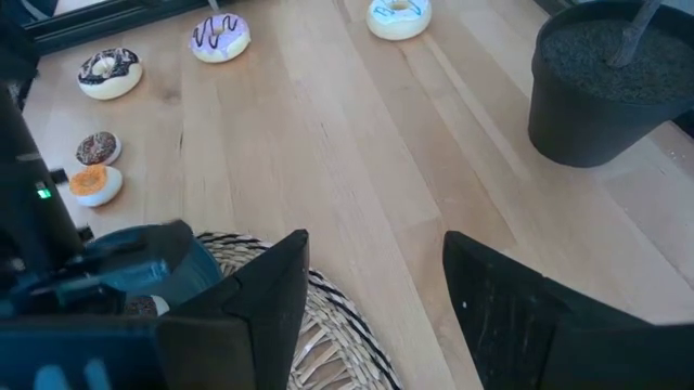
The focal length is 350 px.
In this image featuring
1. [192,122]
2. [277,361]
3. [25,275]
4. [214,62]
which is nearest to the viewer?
[277,361]

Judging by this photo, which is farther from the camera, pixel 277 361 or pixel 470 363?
pixel 470 363

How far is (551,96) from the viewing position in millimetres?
276

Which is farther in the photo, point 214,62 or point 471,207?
point 214,62

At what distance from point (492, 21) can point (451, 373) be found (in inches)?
16.66

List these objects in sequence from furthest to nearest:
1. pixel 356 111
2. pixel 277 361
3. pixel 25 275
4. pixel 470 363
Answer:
1. pixel 356 111
2. pixel 470 363
3. pixel 25 275
4. pixel 277 361

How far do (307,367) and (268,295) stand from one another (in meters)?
0.23

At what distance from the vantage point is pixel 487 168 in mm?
337

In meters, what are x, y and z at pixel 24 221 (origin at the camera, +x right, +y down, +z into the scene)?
(-0.178, 0.014, 0.192)

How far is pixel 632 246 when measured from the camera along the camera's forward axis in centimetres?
28.0

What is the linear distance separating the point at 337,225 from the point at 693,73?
294 millimetres

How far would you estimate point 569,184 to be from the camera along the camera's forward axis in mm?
316

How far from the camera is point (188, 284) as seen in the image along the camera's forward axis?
297 mm

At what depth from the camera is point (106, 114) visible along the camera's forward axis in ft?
1.54

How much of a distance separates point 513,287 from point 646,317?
26.9 cm

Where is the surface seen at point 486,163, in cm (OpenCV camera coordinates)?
(13.6, -3.2, 34.1)

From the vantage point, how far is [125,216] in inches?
14.66

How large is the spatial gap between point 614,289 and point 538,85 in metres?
0.17

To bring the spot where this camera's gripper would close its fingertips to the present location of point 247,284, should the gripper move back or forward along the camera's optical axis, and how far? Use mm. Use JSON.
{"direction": "back", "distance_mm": 39}

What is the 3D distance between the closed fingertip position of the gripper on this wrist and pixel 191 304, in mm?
60

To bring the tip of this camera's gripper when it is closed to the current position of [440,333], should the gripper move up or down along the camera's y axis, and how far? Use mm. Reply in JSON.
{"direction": "down", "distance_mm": 87}

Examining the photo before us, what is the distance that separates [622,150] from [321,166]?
27.4 centimetres

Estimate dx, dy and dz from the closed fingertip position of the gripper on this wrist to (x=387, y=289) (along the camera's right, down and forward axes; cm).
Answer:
(2.3, 6.0, 18.1)

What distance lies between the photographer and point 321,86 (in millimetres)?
433

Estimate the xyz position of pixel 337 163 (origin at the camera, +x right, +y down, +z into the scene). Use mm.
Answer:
(-9, -34, 367)

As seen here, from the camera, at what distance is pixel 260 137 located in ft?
1.32
